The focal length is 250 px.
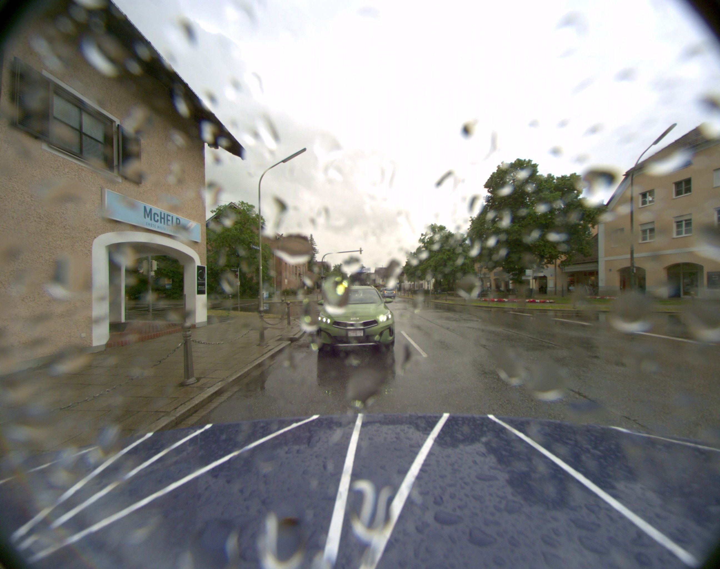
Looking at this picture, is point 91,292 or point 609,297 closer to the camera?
point 91,292

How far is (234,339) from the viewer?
7.32 metres

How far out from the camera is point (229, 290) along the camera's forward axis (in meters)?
32.1

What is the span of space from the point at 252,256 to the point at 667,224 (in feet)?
131

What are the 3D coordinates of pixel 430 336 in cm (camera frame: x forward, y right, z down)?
(791, 215, 153)

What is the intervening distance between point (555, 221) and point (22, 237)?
27185mm

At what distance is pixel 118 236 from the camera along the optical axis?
579cm

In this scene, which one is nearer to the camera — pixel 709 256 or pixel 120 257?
pixel 120 257

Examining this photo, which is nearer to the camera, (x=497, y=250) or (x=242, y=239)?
(x=497, y=250)

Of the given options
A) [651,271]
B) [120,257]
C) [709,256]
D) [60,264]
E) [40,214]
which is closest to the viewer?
[40,214]

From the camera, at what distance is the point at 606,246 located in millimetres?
25127

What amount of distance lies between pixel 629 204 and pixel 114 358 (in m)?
35.8

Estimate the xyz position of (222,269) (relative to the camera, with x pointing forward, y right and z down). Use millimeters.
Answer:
(33005, -18139, -2322)

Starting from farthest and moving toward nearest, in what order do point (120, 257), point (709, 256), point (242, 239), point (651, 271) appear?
point (242, 239), point (651, 271), point (709, 256), point (120, 257)

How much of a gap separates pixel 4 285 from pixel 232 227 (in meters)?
28.3

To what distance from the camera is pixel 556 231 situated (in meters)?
22.1

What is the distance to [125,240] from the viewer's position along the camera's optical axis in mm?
5950

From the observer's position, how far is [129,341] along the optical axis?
6.38 m

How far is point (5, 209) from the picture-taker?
402 centimetres

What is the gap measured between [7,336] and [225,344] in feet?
11.5

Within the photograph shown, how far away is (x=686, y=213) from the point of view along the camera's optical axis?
19.2 m

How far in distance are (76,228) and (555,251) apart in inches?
1276

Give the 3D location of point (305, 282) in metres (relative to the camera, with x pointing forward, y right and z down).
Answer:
(58.25, -13.00, -1.21)
